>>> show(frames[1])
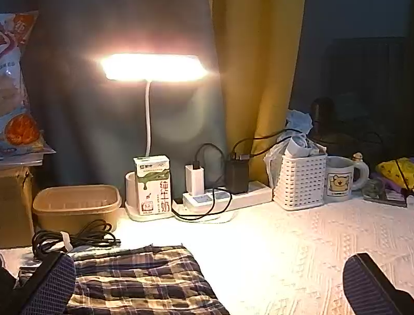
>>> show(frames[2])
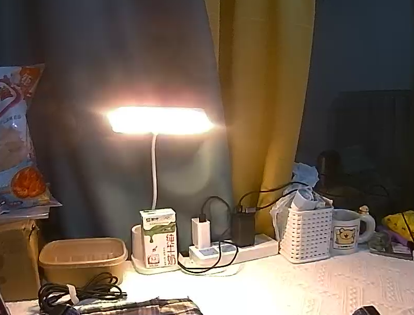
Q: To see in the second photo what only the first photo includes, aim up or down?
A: down
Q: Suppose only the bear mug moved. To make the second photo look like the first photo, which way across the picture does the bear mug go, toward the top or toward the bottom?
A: toward the top
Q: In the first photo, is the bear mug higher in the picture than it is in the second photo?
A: yes
